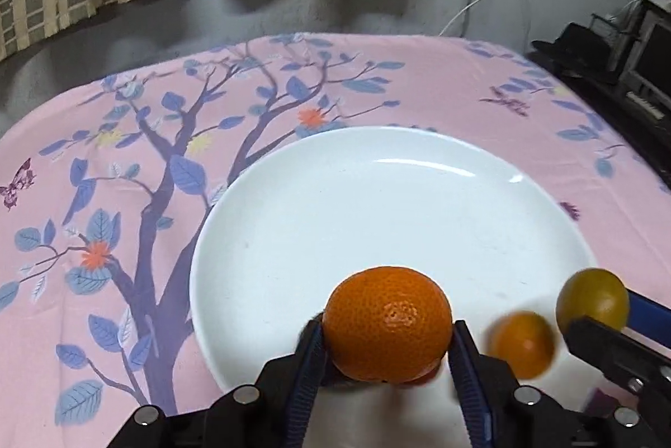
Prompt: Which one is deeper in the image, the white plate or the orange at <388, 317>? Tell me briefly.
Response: The farther one is the white plate.

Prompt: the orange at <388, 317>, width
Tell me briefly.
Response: 4.3 cm, roughly.

